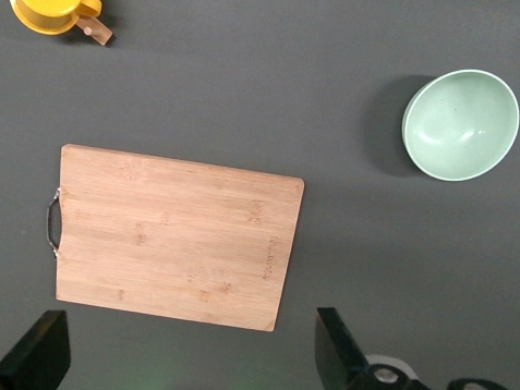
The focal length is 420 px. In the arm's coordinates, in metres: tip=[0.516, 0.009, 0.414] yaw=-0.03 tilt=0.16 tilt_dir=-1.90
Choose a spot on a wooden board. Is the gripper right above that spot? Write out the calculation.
Wooden board: pixel (171, 238)
Where the gripper would land: (227, 147)
Offset right in the image ≈ -0.080 m
Offset up in the image ≈ -0.125 m
Image right, in the arm's axes = (cos(yaw), sin(yaw)) = (cos(-0.03), sin(-0.03)) = (1.000, -0.030)
Image up, in the arm's axes = (-sin(yaw), cos(yaw)) = (0.030, 1.000)
Move = offset right × image right + offset up × image up = -0.080 × (1.000, -0.030) + (-0.125) × (0.030, 1.000) = (-0.084, -0.123) m
Goal = tip + move = (0.516, 0.009) + (-0.084, -0.123) = (0.432, -0.114) m
Distance to move = √((-0.084)² + (-0.123)²) = 0.149 m
Lined up (within 0.02 m)? 0.149 ≥ 0.02, so no
